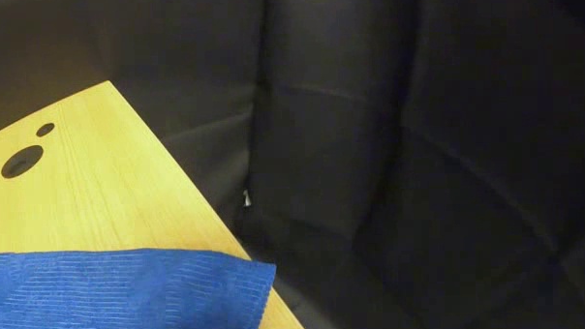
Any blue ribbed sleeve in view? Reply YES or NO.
YES
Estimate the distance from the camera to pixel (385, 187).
The camera's distance to pixel (385, 187) comes out to 532 mm.
